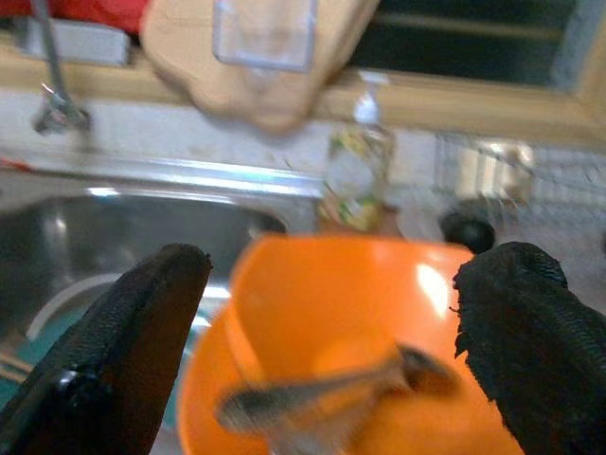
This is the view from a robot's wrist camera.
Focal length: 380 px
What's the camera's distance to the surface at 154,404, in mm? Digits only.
72
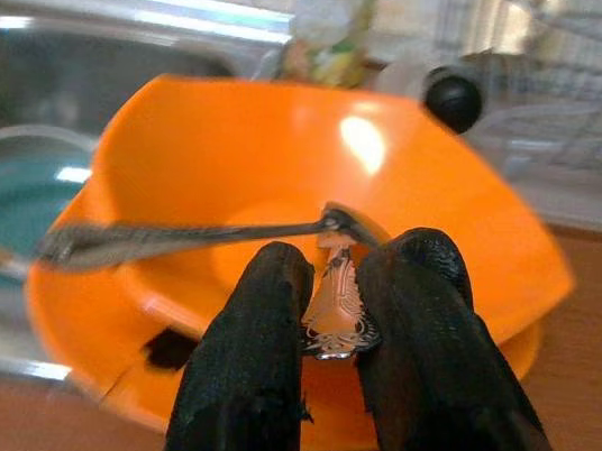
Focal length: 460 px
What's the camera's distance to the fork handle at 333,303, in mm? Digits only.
96
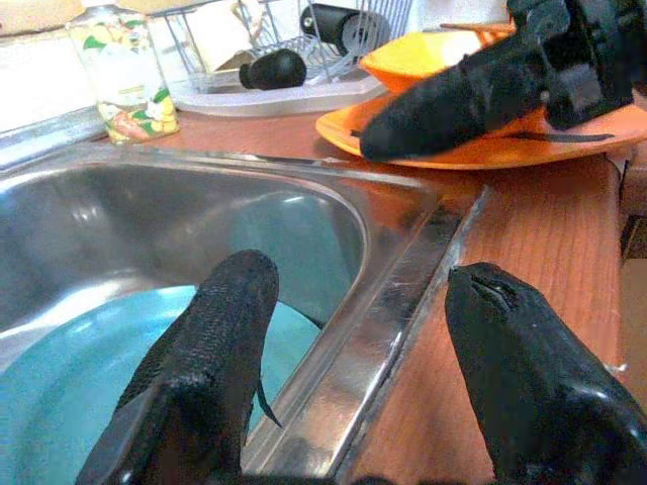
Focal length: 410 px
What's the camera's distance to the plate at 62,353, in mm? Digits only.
298
